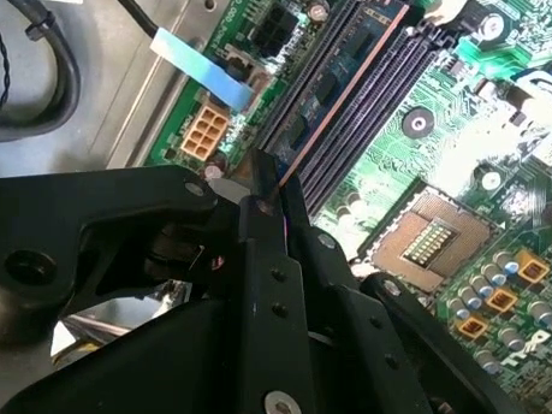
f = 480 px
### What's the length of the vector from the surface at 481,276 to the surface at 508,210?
3.3 centimeters

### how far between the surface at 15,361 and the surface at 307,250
7.1 centimeters

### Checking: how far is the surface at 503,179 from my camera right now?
19.2 centimeters

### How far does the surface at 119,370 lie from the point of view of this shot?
6.6 centimeters

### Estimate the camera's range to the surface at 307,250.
11.9 centimeters

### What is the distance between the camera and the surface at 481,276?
21.4 centimeters

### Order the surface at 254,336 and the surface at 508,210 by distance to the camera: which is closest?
the surface at 254,336

